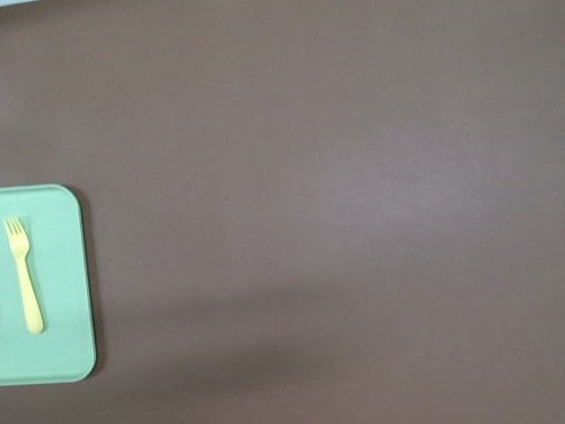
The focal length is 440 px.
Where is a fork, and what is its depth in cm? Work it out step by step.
Location: (23, 280)
Edge pixels: (14, 218), (38, 332)
Size in the image = √((38 − 14)² + (332 − 218)²) = 116 px
Physical size ≈ 15.8 cm
Depth = focal length × physical size / size in the image = 440 × 15.8 / 116 = 59.9 cm
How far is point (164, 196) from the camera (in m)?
0.58
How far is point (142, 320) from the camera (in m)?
0.60
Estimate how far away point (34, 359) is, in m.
0.61
